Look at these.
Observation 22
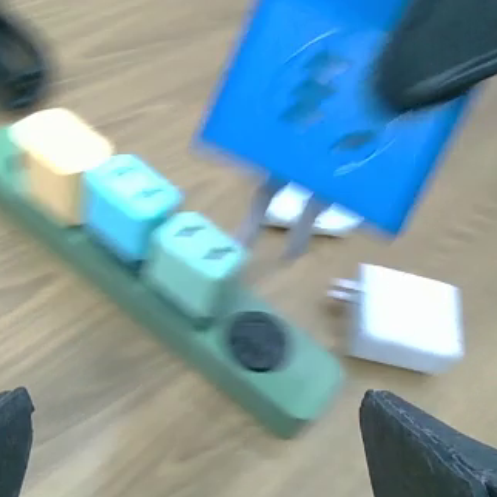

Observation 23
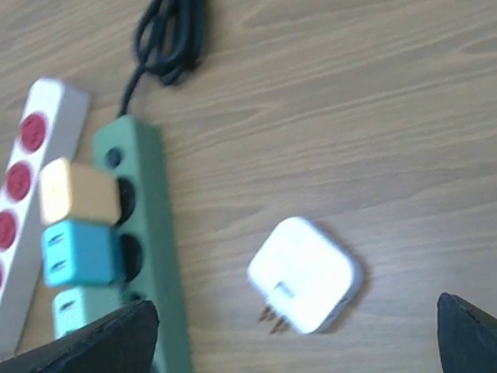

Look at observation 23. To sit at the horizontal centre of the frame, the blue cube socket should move right.
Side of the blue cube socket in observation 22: left.
